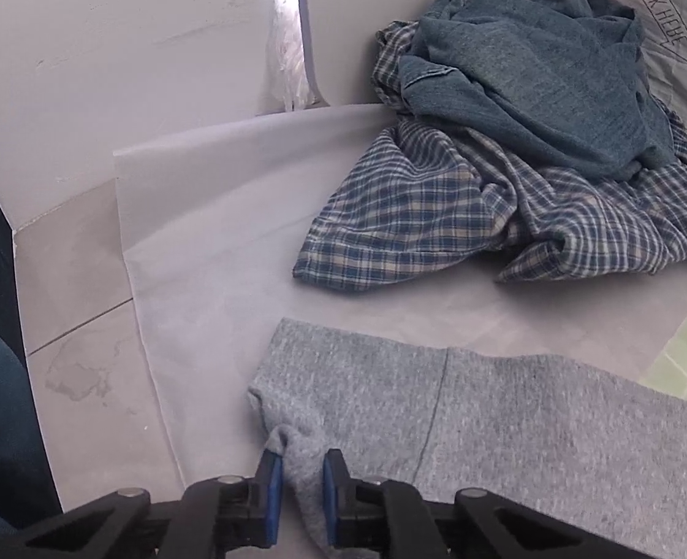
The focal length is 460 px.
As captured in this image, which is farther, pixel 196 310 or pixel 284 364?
pixel 196 310

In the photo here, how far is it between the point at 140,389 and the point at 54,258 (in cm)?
14.7

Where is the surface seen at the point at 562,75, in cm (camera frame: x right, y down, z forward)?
(17.4, -16.8, 31.0)

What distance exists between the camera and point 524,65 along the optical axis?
284 millimetres

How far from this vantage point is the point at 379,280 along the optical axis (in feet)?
0.734

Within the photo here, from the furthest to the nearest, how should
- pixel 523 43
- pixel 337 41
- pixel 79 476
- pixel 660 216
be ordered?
pixel 337 41 → pixel 523 43 → pixel 660 216 → pixel 79 476

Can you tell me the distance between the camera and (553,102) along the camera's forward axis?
288 mm

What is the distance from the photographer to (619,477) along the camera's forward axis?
14.5 cm

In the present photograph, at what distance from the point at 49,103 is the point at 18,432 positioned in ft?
0.776

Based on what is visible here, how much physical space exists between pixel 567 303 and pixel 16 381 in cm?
29.5

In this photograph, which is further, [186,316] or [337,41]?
[337,41]

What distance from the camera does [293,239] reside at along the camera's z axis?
0.262 meters

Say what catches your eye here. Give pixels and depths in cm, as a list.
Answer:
- denim garment (537, 72): 28.9 cm
- white sheet (206, 250): 25.6 cm
- blue plaid shirt (488, 213): 21.6 cm

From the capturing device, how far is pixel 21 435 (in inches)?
7.27

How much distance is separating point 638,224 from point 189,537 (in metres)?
0.264

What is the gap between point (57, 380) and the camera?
19.3 centimetres

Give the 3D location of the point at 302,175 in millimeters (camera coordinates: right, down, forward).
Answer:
(-27, -72, 309)

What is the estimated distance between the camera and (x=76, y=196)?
325mm
